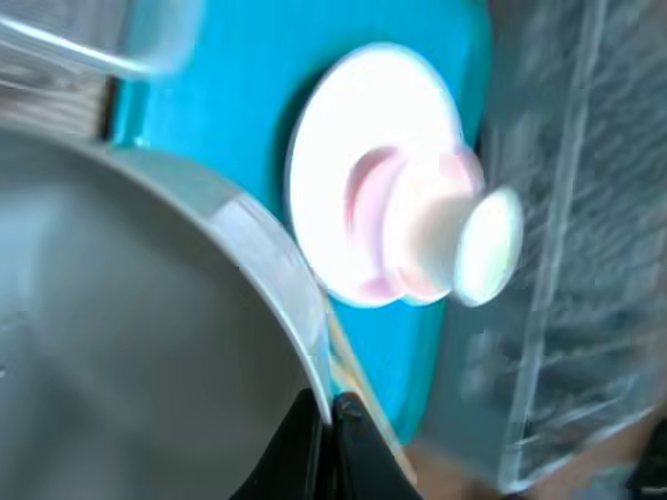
Estimate how far from the lens the surface at (357,324) is. Measure in millimetres. Reply in plain English.
Answer:
The camera is 368 mm from the surface at (357,324).
Could you estimate how far the surface at (566,131) is from the camera in millimetres? Reply in plain English.
Answer:
370 mm or so.
please estimate depth for the surface at (128,114)
Measure in millimetres. Reply in plain English.
Answer:
Around 224 mm.
the surface at (631,31) further from lens than the surface at (360,270)
Return a boolean.
Answer:
True
